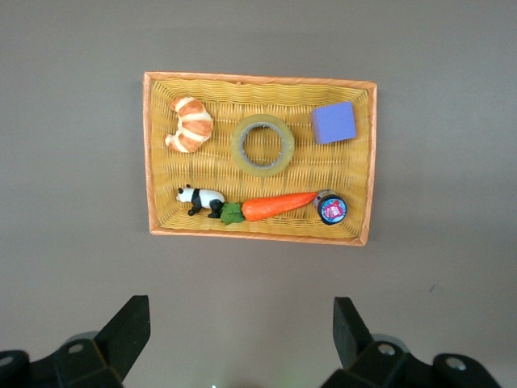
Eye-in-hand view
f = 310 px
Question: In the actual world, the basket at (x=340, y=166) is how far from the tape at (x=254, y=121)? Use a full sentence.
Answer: The basket at (x=340, y=166) and the tape at (x=254, y=121) sit about 0.19 m from each other.

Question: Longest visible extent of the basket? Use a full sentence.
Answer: The longest measurement of the basket is around 0.40 m.

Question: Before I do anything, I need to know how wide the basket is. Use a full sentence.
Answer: Edge to edge, the basket spans 0.28 m.

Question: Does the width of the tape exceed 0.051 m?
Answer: yep

